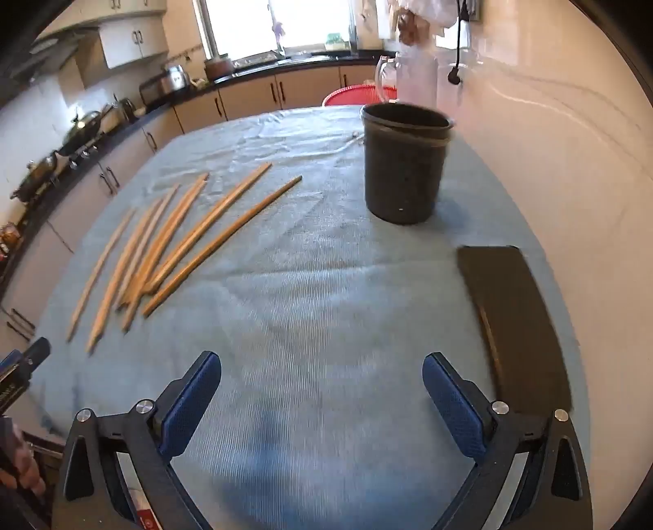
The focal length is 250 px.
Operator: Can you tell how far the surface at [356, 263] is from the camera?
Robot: 204 millimetres or so.
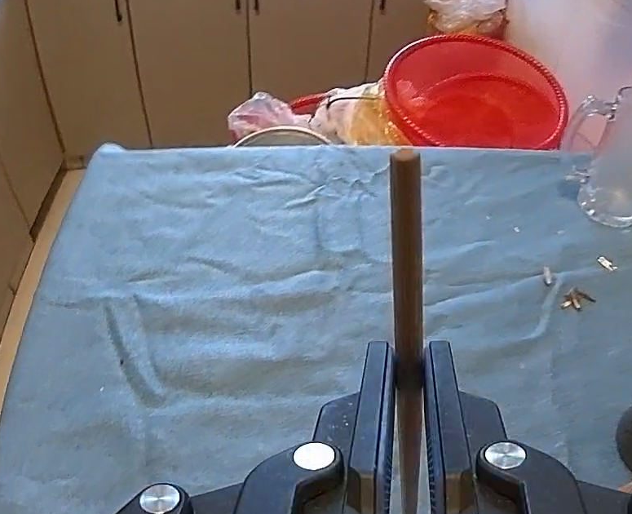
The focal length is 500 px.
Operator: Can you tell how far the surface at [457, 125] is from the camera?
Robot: 913 millimetres or so.
